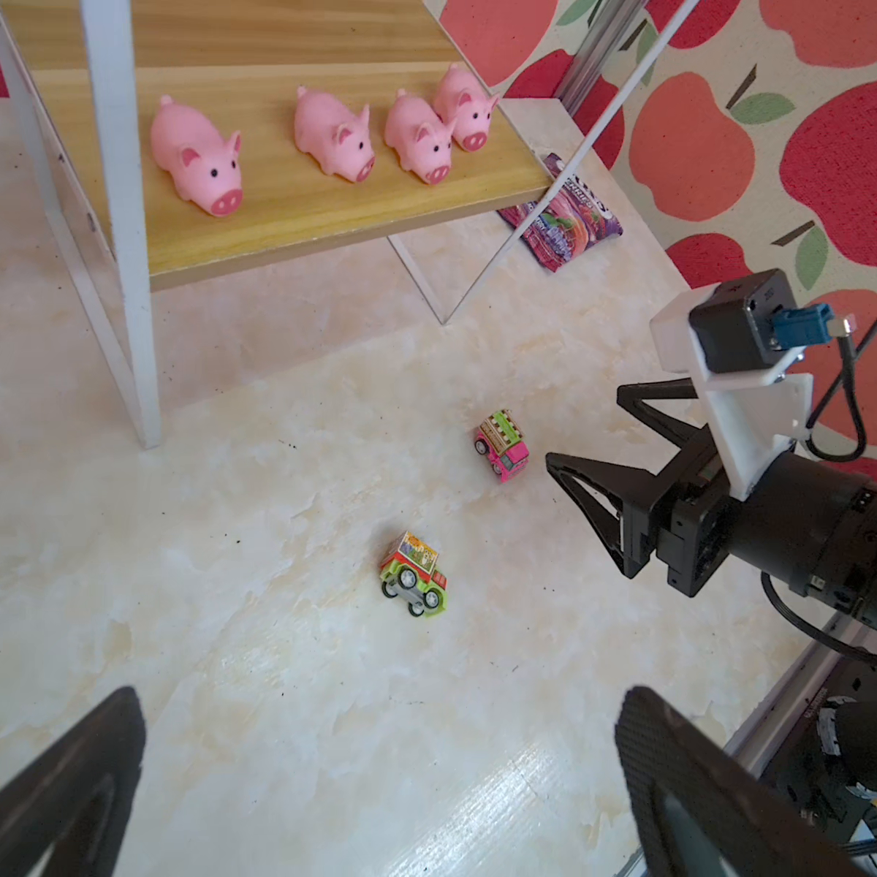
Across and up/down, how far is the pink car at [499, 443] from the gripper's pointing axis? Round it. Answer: 0.10m right / 0.11m down
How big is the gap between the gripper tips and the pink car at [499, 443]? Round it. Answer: about 0.33m
